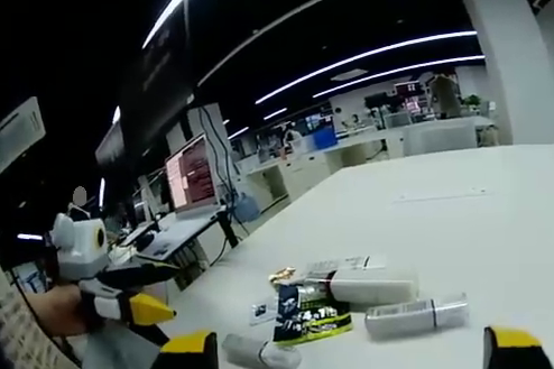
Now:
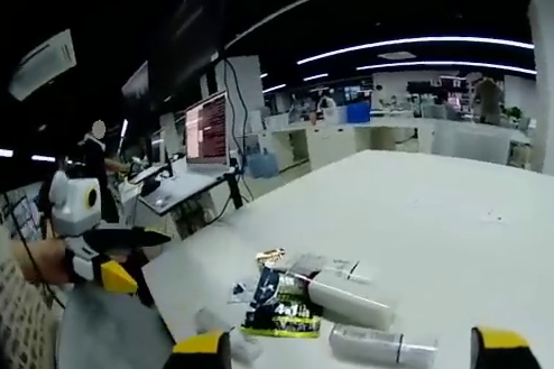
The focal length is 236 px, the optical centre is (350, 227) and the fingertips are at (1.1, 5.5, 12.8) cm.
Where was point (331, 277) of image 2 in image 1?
[348, 273]
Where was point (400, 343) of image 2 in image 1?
[433, 308]
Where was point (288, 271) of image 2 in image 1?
[306, 280]
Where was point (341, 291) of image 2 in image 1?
[362, 280]
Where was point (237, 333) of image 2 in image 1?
[271, 347]
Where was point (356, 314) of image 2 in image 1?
[382, 297]
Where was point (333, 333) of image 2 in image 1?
[367, 319]
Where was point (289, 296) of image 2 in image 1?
[313, 302]
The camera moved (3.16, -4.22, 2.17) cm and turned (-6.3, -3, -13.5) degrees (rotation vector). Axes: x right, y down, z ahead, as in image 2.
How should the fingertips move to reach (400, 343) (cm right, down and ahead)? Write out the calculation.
In image 1: (433, 308)
Lens distortion: too large to triangulate
Depth ≈ 22.9 cm
Right of the camera ≈ 5.5 cm
Down from the camera ≈ 12.6 cm
Offset = (right, down, depth) - fingertips = (5.5, 12.6, 22.9) - (1.1, 5.5, 12.8) = (4.4, 7.1, 10.1) cm
Between the fingers? no
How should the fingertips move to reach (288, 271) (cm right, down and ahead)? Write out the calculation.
In image 1: (306, 280)
Lens distortion: small
With the camera's turn undone = (306, 280) rotated by (6.3, 3, 13.5) degrees = (311, 243)
Shift in y = 243 - 271 = -28 px
Pixels from centre = 243 - 227 = 16 px
Depth = (focal length · move down - pixels from centre · move ahead) / shift = (236 · (-4.22) - 16 · 2.17) / (-28) = (-995.92 - 34.72) / (-28) = -1030.64 / (-28) = 36.8 cm
Right of the camera ≈ -9.9 cm
Down from the camera ≈ 7.2 cm
Offset = (right, down, depth) - fingertips = (-9.9, 7.2, 36.8) - (1.1, 5.5, 12.8) = (-11.0, 1.7, 24.0) cm
Between the fingers? no
